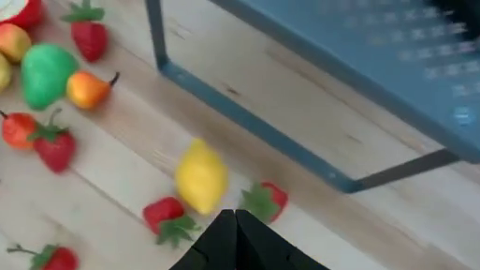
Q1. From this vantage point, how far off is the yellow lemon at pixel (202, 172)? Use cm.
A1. 23.8 centimetres

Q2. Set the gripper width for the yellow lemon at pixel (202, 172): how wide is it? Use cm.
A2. 4.3 centimetres

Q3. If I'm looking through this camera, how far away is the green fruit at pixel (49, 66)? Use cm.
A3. 26.7 centimetres

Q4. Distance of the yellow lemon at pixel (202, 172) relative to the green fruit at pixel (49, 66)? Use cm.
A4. 16.8 centimetres

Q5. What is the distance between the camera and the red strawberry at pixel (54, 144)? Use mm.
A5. 245 millimetres

